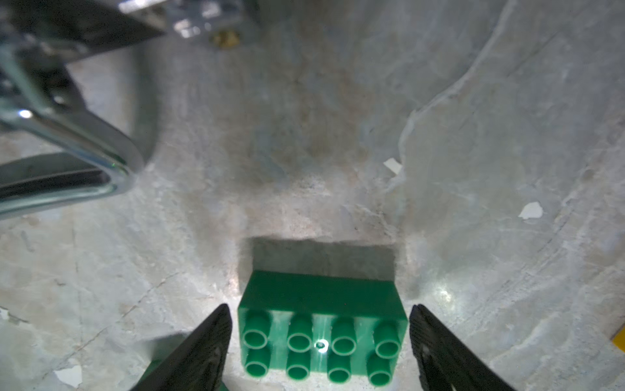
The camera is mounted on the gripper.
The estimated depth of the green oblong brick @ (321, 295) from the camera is 9.2 cm.
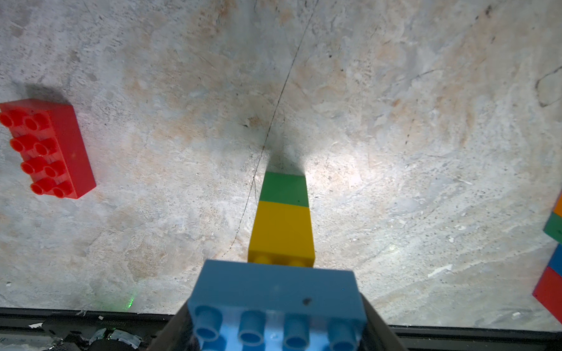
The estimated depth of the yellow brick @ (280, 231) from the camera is 10.6 cm.
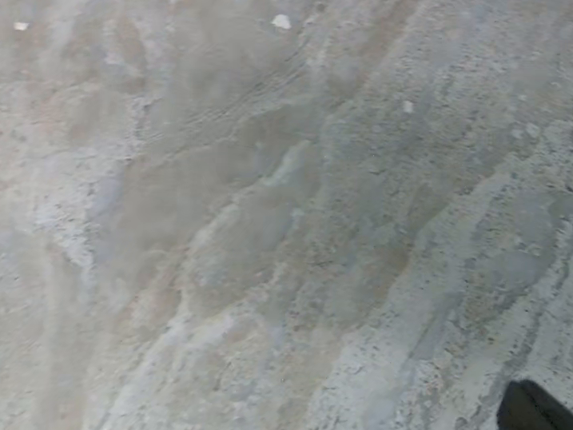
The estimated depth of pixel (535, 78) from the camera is 26.8 cm.
